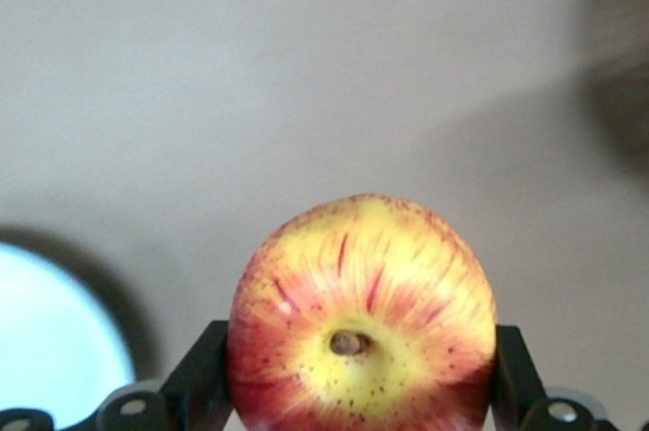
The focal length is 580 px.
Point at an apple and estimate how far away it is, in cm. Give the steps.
Location: (360, 349)
Endpoints: (228, 336), (494, 355)
Size in pixels = sqrt((494 - 228)**2 + (355 - 336)**2) = 267 px
Physical size ~ 6.3 cm
Distance from the camera = focal length * physical size / size in pixels = 580 * 6.3 / 267 = 13.7 cm
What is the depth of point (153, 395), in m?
0.115
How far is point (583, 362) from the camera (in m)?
0.389
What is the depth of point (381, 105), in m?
0.358
